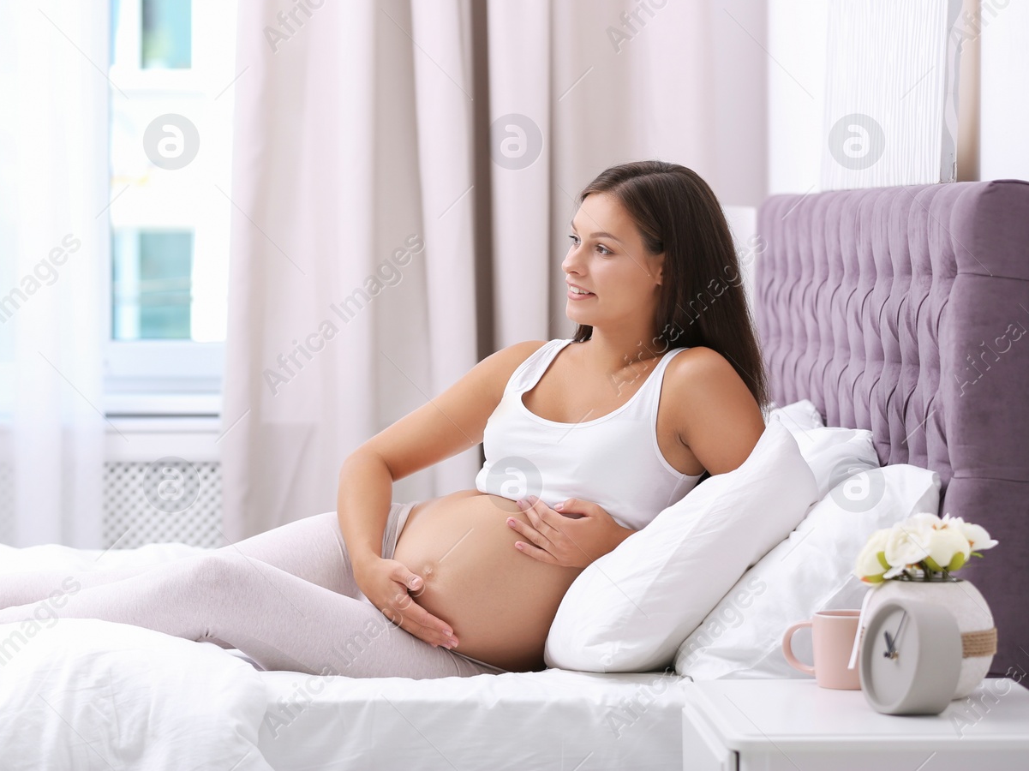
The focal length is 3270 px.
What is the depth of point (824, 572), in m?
3.297
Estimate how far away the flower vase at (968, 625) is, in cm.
310.0
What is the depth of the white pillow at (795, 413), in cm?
379.0
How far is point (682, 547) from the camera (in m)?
3.334
